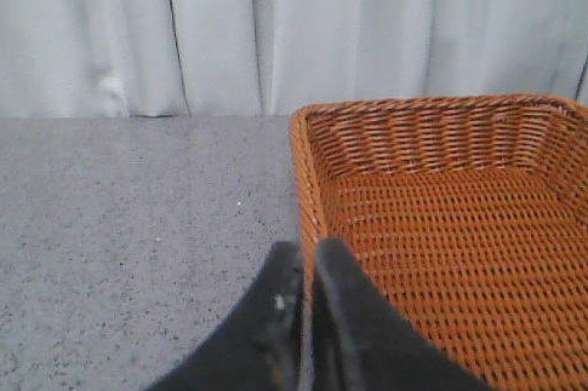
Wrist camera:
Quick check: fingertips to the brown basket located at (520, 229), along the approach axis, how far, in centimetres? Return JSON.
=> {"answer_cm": 27.9}
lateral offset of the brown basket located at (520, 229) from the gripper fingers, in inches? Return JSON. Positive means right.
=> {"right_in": 6.2}
